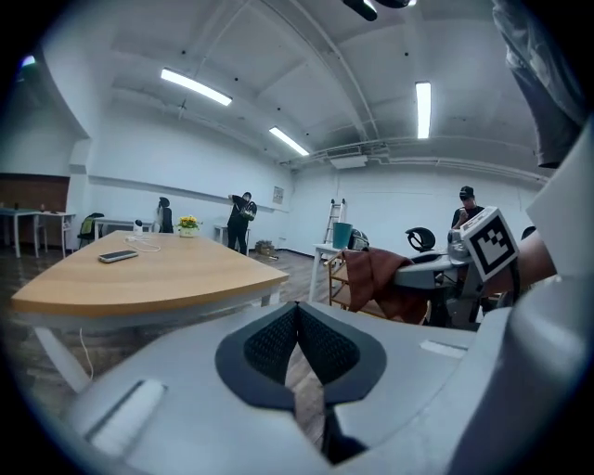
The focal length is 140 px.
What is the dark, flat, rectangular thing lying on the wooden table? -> A smartphone
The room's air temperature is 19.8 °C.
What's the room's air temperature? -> The room's air temperature is 19.8 °C.
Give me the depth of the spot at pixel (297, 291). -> 1.96 m
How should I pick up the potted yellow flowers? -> Grip the pot gently and keep it upright, without squeezing the blooms.
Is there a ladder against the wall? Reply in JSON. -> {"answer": "yes"}
